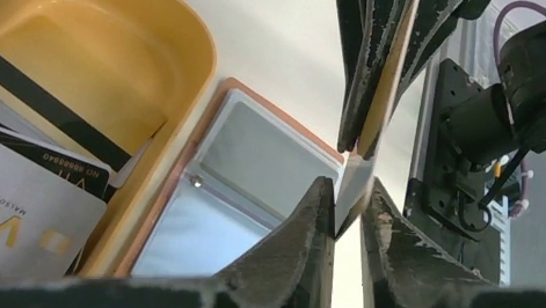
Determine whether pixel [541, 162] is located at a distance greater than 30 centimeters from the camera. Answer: Yes
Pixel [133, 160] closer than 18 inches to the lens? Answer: Yes
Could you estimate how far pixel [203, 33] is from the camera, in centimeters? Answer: Roughly 29.6 centimeters from the viewpoint.
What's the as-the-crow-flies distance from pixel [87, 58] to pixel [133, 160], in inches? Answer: Straight line: 2.5 inches.
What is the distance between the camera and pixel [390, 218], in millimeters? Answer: 105 millimeters.
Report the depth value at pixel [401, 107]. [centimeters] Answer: That's 44.7 centimeters.
